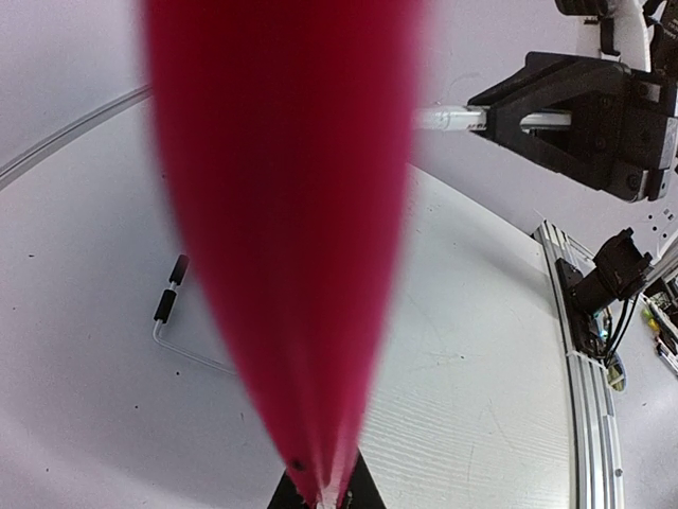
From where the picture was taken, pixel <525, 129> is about 6 inches away.
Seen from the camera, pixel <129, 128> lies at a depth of 14 inches.
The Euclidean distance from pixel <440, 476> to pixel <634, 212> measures 25 inches.
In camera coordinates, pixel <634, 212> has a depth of 21 inches.
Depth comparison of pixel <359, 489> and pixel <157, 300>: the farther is pixel <157, 300>.
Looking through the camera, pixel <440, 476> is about 10 inches away.
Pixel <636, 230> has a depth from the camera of 21 inches.
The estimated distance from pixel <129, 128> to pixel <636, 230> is 34 inches.
